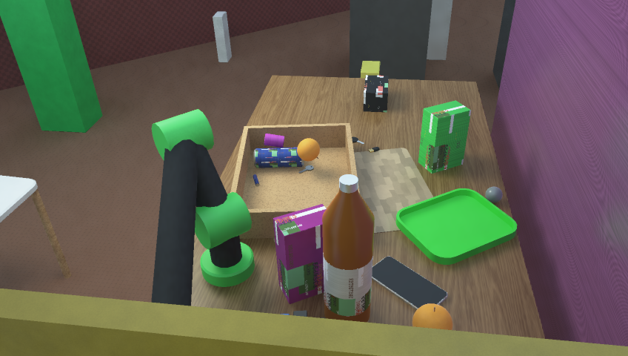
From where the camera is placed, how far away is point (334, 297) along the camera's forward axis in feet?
3.085

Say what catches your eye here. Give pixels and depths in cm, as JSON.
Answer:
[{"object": "box", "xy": [443, 136], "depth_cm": 134.7}, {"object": "can", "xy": [277, 158], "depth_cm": 140.7}, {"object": "tray", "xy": [455, 225], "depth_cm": 121.4}, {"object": "ball", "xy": [493, 194], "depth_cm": 126.4}]

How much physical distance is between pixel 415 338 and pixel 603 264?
2.656 ft

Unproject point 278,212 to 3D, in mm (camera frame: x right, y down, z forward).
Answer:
(-78, 76, 1162)

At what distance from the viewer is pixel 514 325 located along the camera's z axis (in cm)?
97.8

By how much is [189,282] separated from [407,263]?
47.2 centimetres

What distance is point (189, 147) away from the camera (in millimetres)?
1003

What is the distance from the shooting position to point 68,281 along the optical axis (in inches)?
83.10

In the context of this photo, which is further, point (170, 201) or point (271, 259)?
point (271, 259)

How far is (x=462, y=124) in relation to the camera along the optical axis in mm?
1353

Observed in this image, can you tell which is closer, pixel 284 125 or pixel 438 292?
pixel 438 292

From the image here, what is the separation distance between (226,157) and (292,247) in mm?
1963

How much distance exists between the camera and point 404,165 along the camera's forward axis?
1.434m

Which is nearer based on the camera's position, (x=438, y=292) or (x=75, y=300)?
(x=75, y=300)

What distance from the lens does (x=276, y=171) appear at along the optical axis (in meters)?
1.425

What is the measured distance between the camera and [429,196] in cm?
131.4

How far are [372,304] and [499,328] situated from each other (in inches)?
9.34

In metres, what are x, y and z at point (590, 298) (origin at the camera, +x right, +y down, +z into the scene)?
(0.514, 0.224, 0.977)
